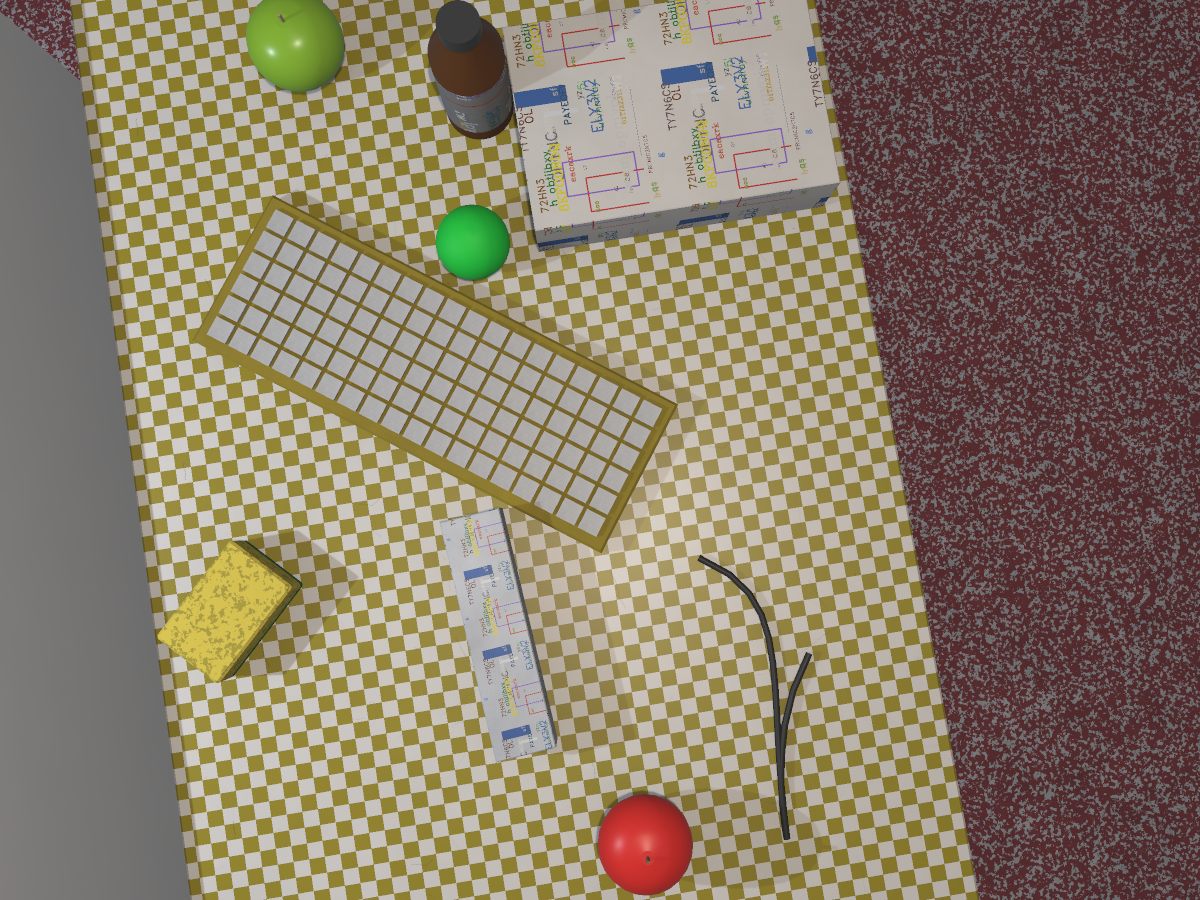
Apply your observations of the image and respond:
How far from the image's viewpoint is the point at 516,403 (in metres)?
0.803

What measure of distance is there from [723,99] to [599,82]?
0.306ft

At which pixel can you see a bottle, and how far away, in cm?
[470, 71], 72.3 cm

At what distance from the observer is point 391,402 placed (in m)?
0.805

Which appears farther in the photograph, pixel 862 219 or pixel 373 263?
pixel 862 219

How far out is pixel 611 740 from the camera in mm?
804

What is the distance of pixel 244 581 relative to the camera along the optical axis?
775 mm

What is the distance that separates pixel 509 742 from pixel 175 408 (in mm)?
367

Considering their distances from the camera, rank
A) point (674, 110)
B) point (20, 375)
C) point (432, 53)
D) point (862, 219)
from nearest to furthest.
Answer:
point (432, 53) < point (674, 110) < point (20, 375) < point (862, 219)

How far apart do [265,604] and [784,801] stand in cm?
42.0

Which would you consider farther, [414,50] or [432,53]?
[414,50]

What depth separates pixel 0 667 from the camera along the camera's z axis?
0.837m

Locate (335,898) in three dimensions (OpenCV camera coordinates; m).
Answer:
(-0.202, 0.342, 0.793)

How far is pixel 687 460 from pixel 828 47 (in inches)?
47.81

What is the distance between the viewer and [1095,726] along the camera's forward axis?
1694mm

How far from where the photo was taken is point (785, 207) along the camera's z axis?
2.679 ft

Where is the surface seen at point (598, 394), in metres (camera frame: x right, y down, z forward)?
(-0.001, -0.043, 0.804)

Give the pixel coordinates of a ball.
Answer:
(472, 242)

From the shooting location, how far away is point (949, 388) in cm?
172.9
